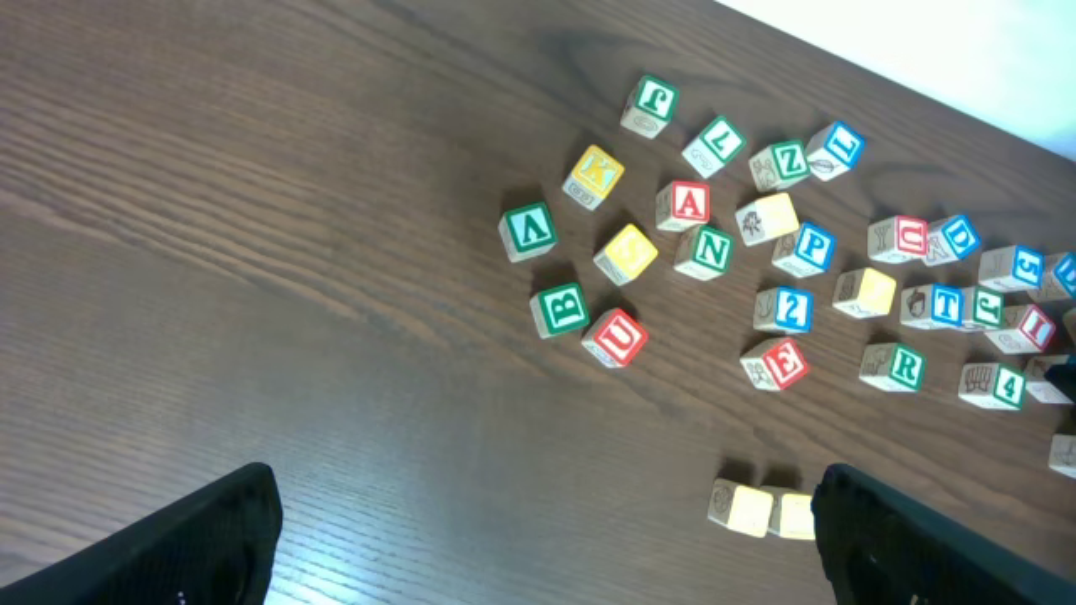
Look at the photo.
Input: Direction in the image for moving the wooden block seen at <596, 175> to the red-bordered cube seen at <614, 338>? Answer up or down.
Output: Down
Input: Which horizontal direction does the blue-lettered block seen at <804, 249> take toward the red-bordered cube seen at <614, 338> in this image, right or left?
Output: Left
Input: The wooden block seen at <596, 175> is fixed in place; which horizontal direction should the blue-lettered block seen at <804, 249> be shifted to reach it?
Output: Left
Input: Would the robot find the red-bordered cube seen at <614, 338> too wide for its fingers, which open to 2cm?
Output: Yep
Input: Does the wooden block seen at <596, 175> have a width below 4.4cm?
Output: Yep
